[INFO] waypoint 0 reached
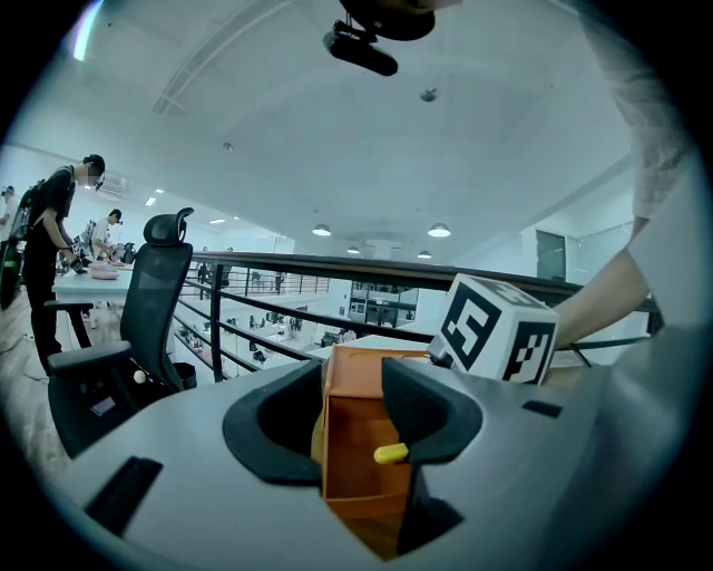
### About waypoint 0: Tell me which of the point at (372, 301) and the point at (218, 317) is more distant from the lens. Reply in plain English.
I'd go with the point at (372, 301).

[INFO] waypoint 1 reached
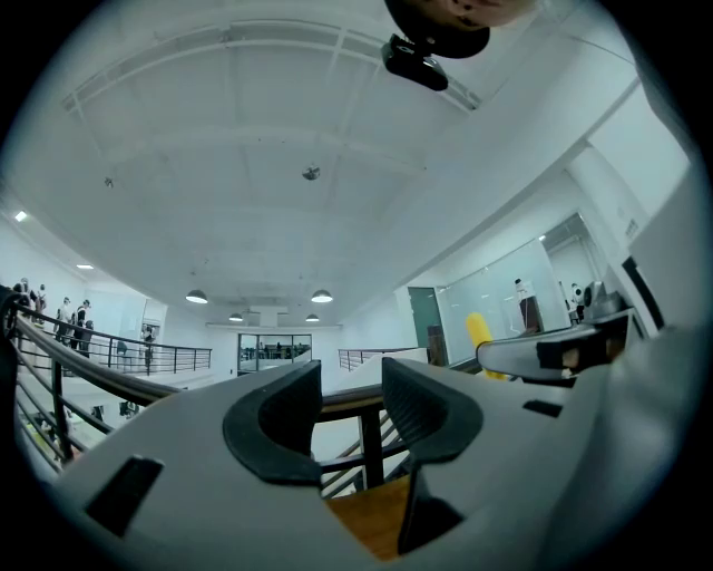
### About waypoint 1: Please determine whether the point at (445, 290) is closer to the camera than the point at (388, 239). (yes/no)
No

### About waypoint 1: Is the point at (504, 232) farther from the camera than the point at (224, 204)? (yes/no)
Yes

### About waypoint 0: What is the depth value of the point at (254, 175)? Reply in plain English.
9.9 feet or so.

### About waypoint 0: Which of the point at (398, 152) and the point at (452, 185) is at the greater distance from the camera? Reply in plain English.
The point at (452, 185).

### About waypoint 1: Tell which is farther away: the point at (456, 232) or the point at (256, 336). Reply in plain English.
The point at (256, 336) is the more distant one.

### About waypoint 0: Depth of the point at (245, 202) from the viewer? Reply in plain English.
The point at (245, 202) sits about 11.0 feet away.

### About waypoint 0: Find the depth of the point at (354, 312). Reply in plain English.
25.5 feet, roughly.

